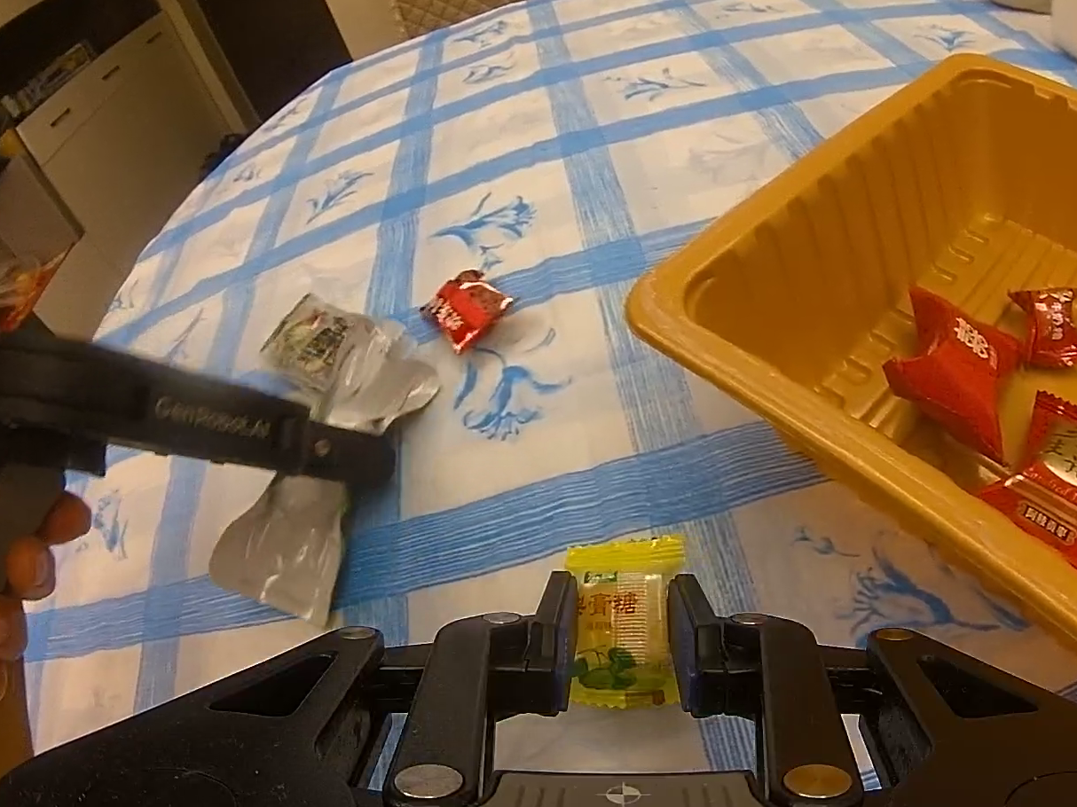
Q1. distance camera the orange basket @ (990, 179)
I need it in millimeters. No need to be exact.
A1. 241 millimeters

Q2. teleop here, will the small red packet @ (468, 303) fit between the pads at 50 millimeters open? (yes/no)
A2. yes

Q3. Please report the distance between the lens and the small red packet @ (468, 303). I need it in millimeters. No need to be exact.
A3. 268 millimeters

